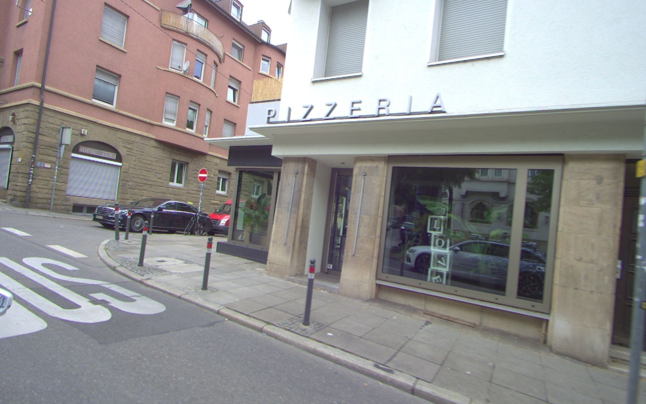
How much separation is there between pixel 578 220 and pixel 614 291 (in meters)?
0.99

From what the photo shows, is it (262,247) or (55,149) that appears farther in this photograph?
(55,149)

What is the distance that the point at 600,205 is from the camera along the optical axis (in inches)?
182

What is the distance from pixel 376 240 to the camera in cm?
620

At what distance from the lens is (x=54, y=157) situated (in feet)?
52.6

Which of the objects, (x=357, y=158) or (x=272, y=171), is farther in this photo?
(x=272, y=171)

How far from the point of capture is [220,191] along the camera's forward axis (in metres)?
25.4

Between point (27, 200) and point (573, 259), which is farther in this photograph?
point (27, 200)

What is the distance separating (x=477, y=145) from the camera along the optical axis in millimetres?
5380

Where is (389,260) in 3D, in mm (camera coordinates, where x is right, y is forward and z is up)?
(1292, 6626, -949)

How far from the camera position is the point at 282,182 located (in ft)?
24.4

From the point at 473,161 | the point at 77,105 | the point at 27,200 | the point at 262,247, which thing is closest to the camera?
the point at 473,161

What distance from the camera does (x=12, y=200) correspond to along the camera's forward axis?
50.4ft

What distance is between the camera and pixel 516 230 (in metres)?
5.16

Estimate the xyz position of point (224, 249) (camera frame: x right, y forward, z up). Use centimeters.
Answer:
(-277, 918, -104)

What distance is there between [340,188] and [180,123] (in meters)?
16.8

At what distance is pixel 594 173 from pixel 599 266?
124cm

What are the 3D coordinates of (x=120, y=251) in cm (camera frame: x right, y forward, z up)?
(-488, 793, -94)

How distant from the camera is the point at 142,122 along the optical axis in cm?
1964

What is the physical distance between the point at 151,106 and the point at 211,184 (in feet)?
20.9

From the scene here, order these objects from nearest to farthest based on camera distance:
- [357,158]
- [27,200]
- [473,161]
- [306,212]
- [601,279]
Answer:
[601,279]
[473,161]
[357,158]
[306,212]
[27,200]

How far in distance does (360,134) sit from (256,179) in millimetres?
20040

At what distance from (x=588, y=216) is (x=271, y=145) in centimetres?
662
